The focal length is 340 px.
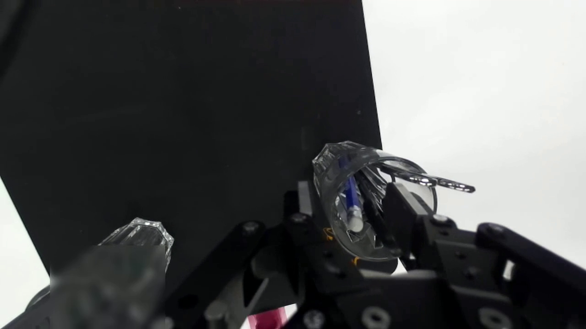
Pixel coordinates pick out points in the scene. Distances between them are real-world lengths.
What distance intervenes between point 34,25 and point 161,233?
0.724 ft

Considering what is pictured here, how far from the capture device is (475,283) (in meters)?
0.088

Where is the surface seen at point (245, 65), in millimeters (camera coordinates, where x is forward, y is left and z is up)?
(323, 47, 98)

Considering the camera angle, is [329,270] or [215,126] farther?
[215,126]

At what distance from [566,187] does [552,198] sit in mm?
21

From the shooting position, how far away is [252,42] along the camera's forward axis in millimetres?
318

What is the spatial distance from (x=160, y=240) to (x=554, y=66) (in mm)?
459

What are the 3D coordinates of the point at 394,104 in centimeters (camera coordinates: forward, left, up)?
(35.4, -10.7, 6.5)

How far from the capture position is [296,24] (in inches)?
12.57

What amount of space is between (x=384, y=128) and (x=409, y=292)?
28.5 cm

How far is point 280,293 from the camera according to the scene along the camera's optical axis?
0.392 m

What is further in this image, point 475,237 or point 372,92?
point 372,92

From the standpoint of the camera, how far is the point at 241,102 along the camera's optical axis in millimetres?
331

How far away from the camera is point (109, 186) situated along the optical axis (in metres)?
0.338

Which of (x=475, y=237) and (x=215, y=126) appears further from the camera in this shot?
(x=215, y=126)

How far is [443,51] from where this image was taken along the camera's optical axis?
0.345 meters

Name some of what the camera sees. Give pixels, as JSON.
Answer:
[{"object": "blue pencil", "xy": [352, 194]}, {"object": "clear glass", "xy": [327, 157]}]

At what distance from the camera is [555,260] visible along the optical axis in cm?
10.7
